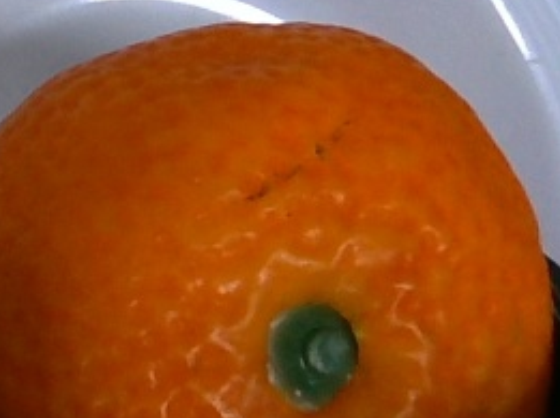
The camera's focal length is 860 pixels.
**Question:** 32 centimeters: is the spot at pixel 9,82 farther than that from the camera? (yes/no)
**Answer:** No

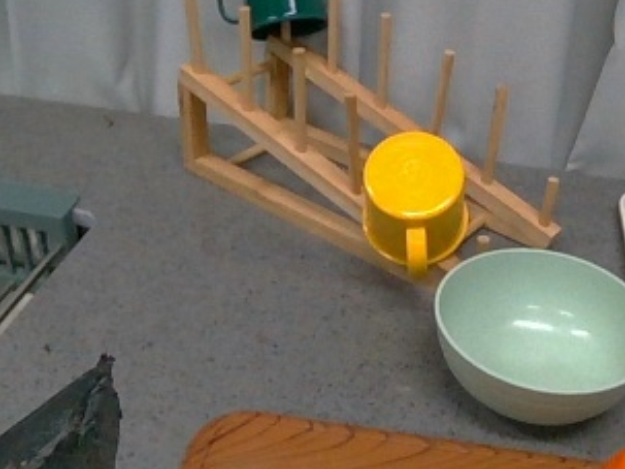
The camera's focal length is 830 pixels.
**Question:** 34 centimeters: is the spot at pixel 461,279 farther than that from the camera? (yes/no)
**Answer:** Yes

